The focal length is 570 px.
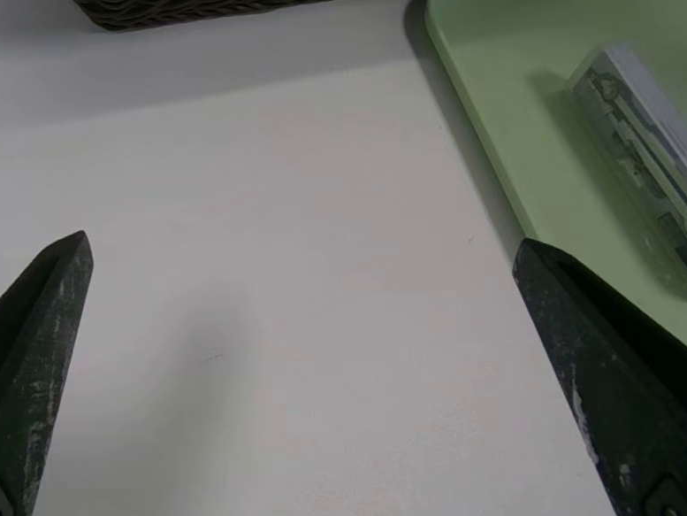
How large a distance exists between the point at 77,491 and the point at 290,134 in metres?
0.182

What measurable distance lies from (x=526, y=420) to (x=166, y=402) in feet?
0.471

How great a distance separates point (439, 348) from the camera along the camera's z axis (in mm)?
245

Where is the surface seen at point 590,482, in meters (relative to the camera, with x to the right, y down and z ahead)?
(0.094, 0.087, 0.234)

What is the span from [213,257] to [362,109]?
0.360ft

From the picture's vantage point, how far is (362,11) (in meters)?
0.320

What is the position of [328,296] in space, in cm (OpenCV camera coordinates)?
(-0.7, 1.7, 24.5)

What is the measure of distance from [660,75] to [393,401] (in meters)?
0.233

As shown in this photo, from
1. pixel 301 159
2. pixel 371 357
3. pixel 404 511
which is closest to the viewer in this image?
pixel 404 511

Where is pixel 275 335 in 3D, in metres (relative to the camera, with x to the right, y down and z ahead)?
(-0.029, 0.032, 0.234)

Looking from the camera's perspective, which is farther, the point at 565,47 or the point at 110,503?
the point at 565,47

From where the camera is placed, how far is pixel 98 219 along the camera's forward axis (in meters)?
0.240

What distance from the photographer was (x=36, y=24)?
278 millimetres

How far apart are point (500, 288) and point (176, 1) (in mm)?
208

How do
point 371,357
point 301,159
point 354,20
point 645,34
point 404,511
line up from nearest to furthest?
point 404,511, point 371,357, point 301,159, point 354,20, point 645,34

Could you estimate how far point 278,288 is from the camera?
0.796 ft

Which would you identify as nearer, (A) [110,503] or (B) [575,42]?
(A) [110,503]

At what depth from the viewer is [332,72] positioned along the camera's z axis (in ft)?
0.977

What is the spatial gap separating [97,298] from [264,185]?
9.1 cm

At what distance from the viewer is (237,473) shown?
0.209 meters

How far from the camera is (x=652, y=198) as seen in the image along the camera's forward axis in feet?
0.928

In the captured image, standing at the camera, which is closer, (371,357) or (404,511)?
(404,511)

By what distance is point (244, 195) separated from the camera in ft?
0.849
